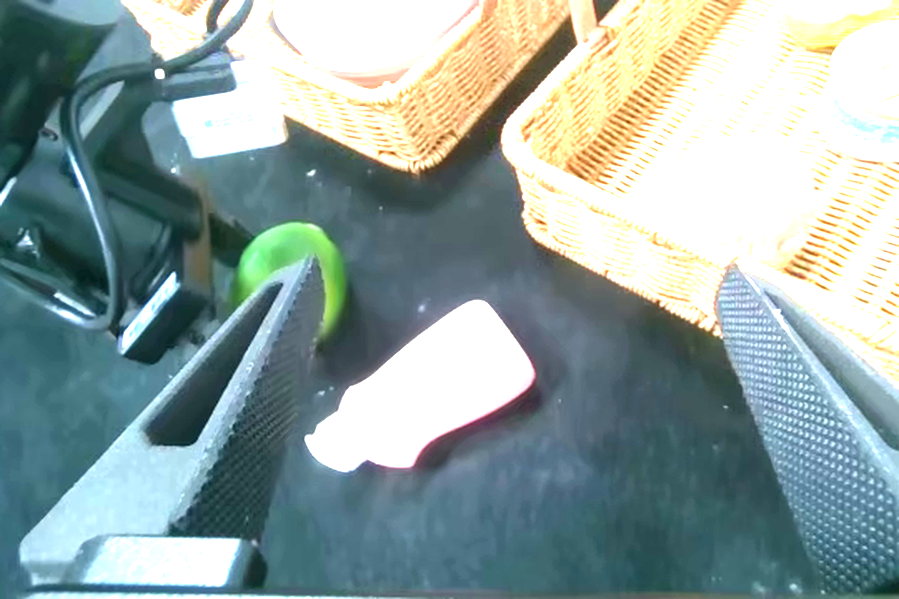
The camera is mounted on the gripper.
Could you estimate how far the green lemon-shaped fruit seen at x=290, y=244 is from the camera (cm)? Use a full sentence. The z-distance from the camera to the green lemon-shaped fruit seen at x=290, y=244 is 29.6 centimetres.
